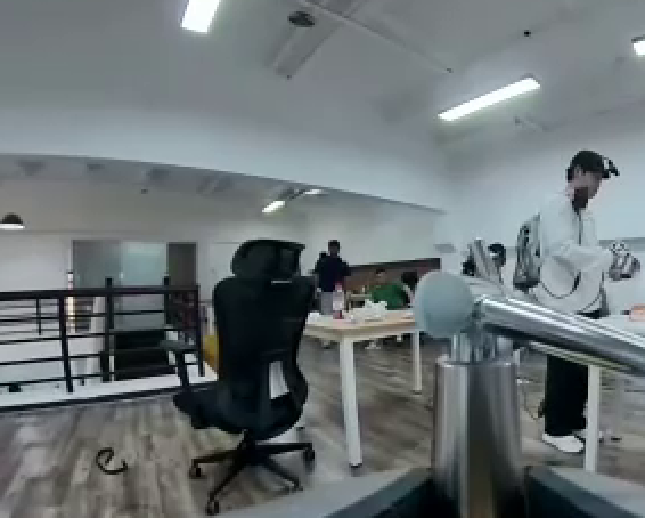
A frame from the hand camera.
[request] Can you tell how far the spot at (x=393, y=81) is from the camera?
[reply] approx. 4.01 m
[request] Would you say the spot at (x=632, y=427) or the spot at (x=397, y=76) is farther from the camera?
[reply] the spot at (x=397, y=76)
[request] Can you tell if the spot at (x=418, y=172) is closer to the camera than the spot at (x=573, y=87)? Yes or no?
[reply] no
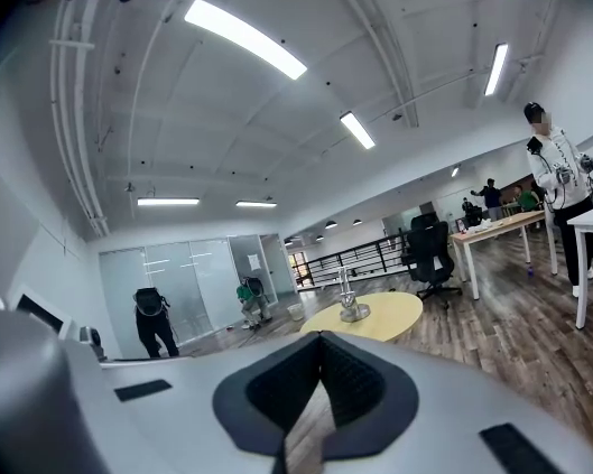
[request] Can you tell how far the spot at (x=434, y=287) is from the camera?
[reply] approx. 1.76 m
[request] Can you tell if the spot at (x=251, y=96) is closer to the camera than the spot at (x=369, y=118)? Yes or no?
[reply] yes
